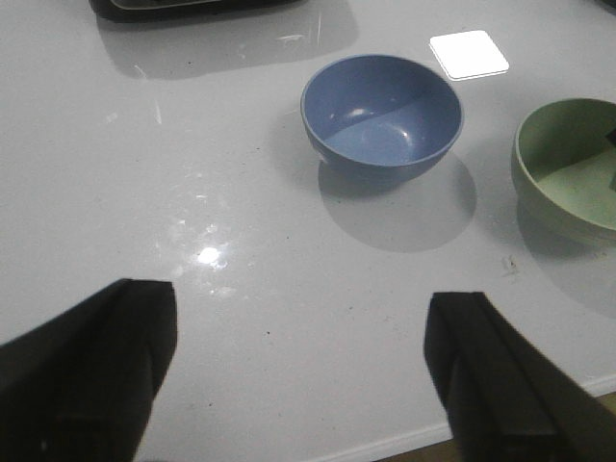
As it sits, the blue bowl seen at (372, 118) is 0.057 m tall.
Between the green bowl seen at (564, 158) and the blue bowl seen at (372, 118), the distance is 0.171 m.
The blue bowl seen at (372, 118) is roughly 0.129 m across.
